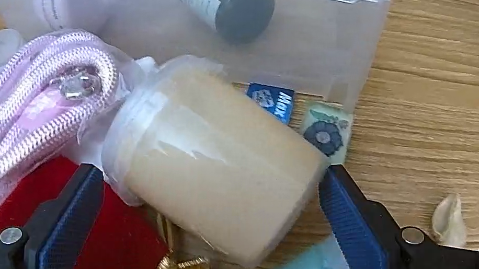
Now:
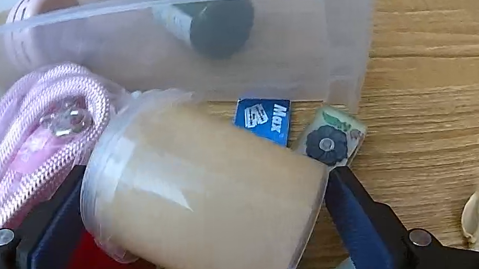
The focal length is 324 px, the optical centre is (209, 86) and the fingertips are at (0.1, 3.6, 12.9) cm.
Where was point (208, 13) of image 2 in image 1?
out of view
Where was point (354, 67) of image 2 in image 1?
[356, 71]
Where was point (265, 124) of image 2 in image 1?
[270, 108]
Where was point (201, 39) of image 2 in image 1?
[224, 21]
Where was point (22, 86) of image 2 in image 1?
[35, 46]
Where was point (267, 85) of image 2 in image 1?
[275, 74]
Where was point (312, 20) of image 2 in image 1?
[326, 23]
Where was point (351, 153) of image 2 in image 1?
[344, 148]
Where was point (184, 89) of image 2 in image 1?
[215, 60]
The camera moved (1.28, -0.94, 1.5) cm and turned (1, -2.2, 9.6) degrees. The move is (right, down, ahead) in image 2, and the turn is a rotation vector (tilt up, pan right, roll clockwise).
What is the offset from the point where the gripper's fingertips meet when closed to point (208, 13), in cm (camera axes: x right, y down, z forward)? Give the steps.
Match in image 1: out of view, so can't triangulate
Depth by eye ≈ 12.0 cm
Right of the camera = (x − centre x) × depth / focal length = (208 − 209) × 12.0 / 324 = 0.0 cm
Down from the camera = (y − centre y) × depth / focal length = (13 − 86) × 12.0 / 324 = -2.7 cm
Offset = (right, down, depth) − fingertips = (0.0, -2.7, 12.0) − (0.1, 3.6, 12.9) = (-0.1, -6.3, -0.9) cm
Is that point where the fingertips would close? no
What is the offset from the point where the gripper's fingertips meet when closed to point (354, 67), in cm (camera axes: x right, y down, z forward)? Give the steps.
Match in image 1: (356, 71)
Lens distortion: too large to triangulate
Depth by eye ≈ 12.8 cm
Right of the camera ≈ 6.2 cm
Down from the camera ≈ -0.8 cm
Offset = (right, down, depth) − fingertips = (6.2, -0.8, 12.8) − (0.1, 3.6, 12.9) = (6.1, -4.4, -0.1) cm
Is that point where the fingertips would close? no
